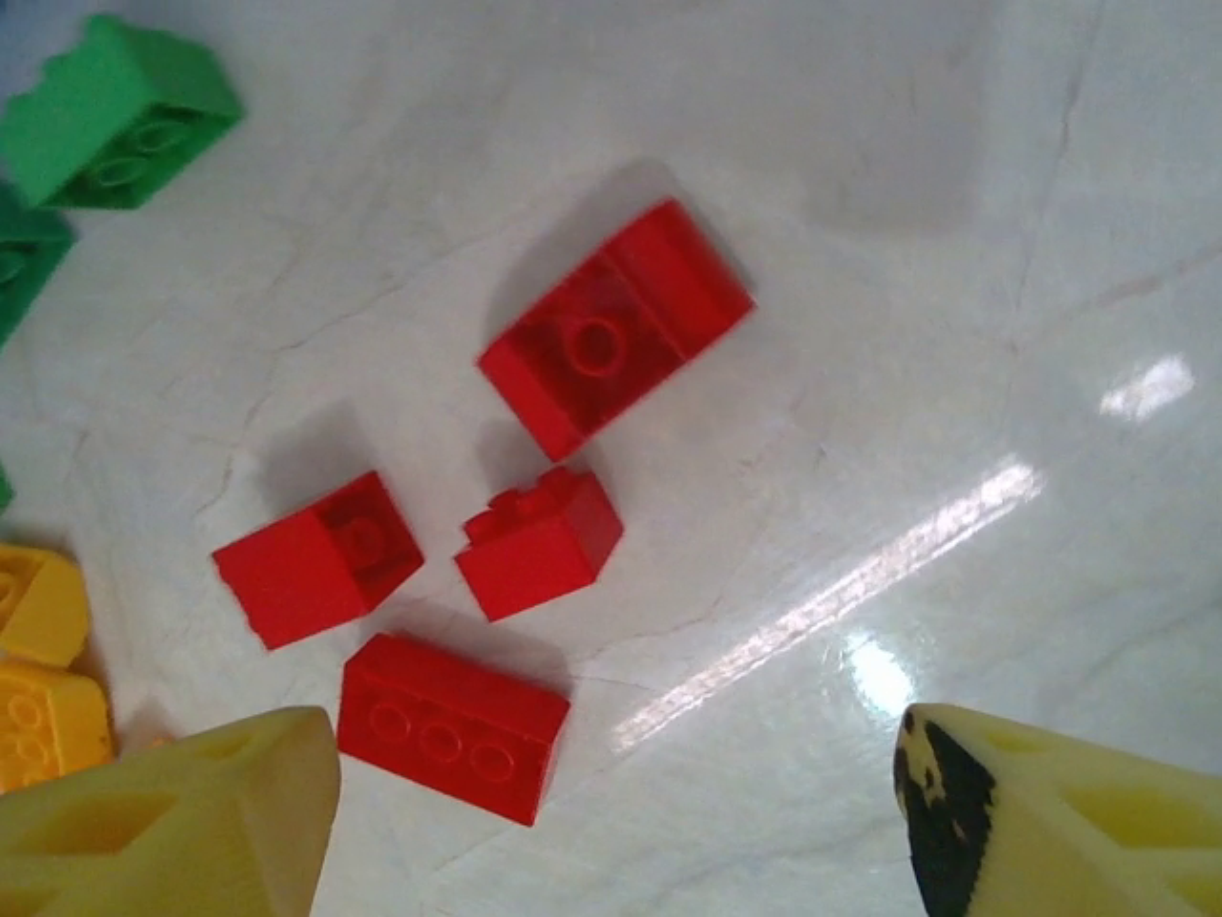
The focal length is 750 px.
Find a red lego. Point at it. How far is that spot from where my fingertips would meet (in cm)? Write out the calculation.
Where the fingertips would meet: at (614, 744), depth ≈ 9.3 cm
Red lego: at (325, 564), depth ≈ 19.1 cm
Ahead = object depth − fingertip depth = 19.1 − 9.3 = 9.8 cm
Right of the fingertips ≈ -7.2 cm
Down from the fingertips ≈ -0.9 cm
Total distance = √(ahead² + right² + down²) = √(9.8² + (-7.2)² + (-0.9)²) = 12.2 cm
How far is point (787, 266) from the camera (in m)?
0.172
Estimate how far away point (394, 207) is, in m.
0.191
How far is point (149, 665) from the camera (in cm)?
26.4
